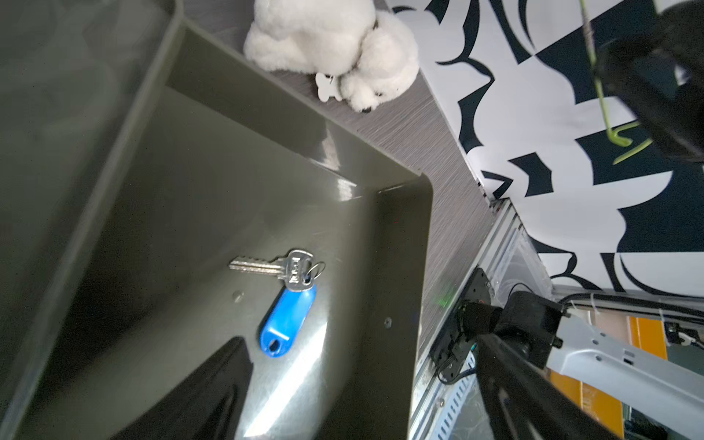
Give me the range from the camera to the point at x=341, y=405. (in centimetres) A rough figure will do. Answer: 18cm.
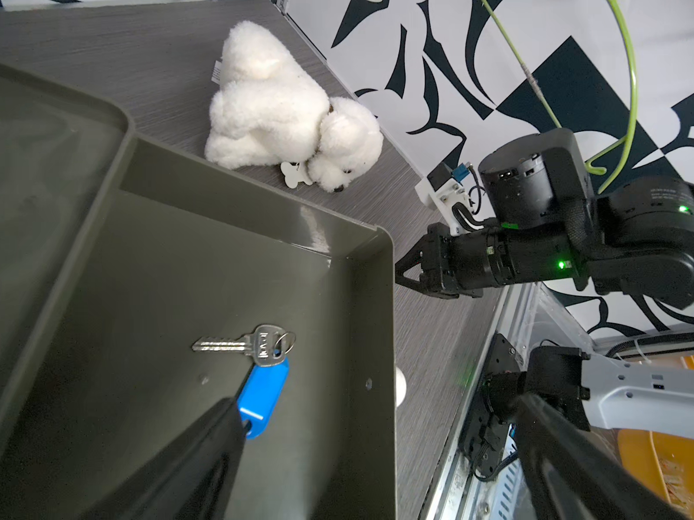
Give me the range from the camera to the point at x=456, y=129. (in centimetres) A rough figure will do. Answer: 56cm.
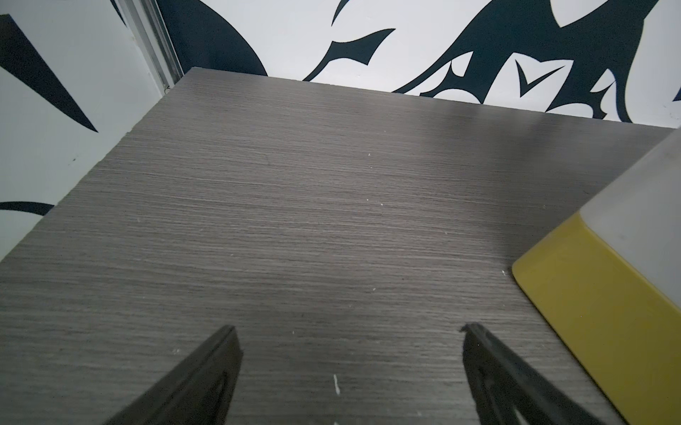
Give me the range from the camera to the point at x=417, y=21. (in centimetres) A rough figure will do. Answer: 36cm.
